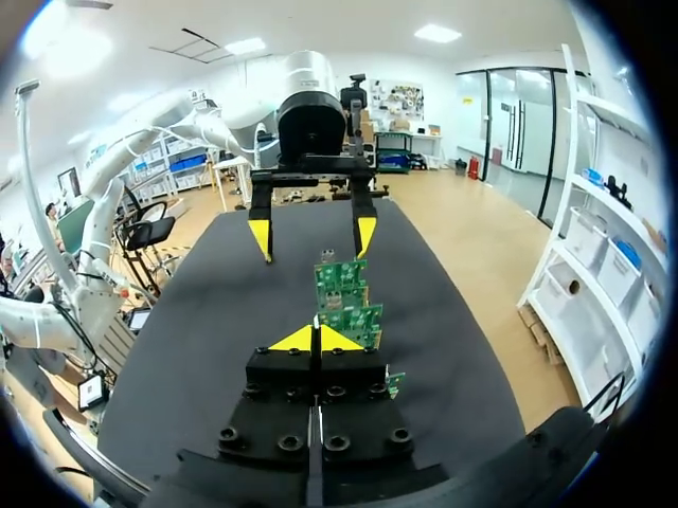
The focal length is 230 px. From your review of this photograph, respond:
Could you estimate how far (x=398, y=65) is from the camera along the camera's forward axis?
9.931 feet

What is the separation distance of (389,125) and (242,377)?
444.9cm

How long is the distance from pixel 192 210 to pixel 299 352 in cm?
368.5

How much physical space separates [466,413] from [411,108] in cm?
464.5

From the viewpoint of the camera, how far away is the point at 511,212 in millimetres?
2250

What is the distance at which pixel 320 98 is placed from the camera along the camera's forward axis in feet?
0.578

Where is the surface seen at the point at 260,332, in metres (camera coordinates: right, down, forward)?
(-0.115, 0.148, 0.360)

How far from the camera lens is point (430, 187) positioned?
9.820ft

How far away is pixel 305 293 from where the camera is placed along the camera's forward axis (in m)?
0.437

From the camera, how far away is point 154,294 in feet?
4.550

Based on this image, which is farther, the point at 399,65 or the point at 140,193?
the point at 140,193

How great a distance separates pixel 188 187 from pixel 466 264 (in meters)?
4.944

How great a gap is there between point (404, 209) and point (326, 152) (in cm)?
238.5

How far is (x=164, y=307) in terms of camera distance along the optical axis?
41.2cm

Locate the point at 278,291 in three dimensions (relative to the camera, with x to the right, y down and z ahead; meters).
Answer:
(-0.098, 0.089, 0.445)

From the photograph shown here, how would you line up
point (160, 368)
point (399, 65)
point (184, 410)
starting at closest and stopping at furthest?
point (184, 410) < point (160, 368) < point (399, 65)

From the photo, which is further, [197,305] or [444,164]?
[444,164]

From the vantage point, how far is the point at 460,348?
286mm

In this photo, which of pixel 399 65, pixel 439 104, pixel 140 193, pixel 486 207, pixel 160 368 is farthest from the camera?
pixel 140 193

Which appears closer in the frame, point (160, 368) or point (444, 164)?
point (160, 368)

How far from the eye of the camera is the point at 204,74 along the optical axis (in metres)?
2.921

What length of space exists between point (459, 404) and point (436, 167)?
14.996 feet

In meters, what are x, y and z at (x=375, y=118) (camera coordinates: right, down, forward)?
(0.927, -2.435, 3.621)
